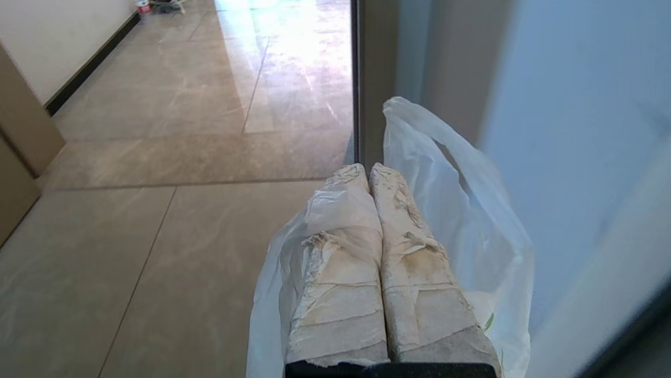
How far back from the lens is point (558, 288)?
approx. 40.1 centimeters

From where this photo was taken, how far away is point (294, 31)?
approx. 197.7 centimeters

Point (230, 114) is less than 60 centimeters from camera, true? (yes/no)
no

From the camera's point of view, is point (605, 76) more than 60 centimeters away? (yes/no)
no

